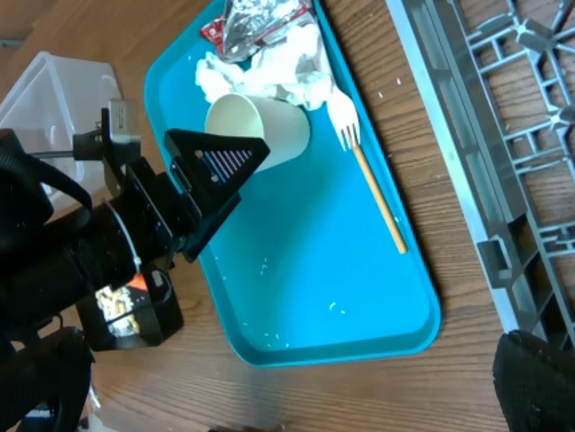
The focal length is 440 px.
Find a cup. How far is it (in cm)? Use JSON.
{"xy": [244, 115], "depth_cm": 40.2}
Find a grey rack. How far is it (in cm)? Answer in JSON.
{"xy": [487, 150], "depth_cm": 28.5}
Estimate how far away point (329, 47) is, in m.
0.396
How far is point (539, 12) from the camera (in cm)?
29.7
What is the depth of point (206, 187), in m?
0.291
